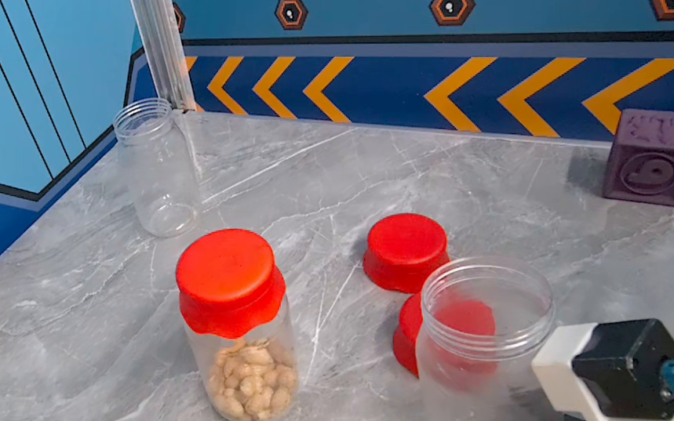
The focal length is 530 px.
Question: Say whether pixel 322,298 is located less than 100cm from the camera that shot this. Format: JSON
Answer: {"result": true}

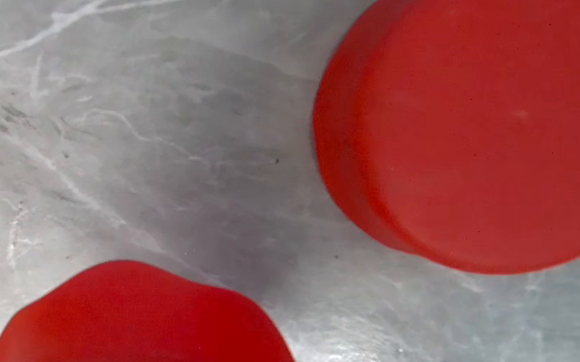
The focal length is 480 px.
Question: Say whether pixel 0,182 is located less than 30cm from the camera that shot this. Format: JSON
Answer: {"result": true}

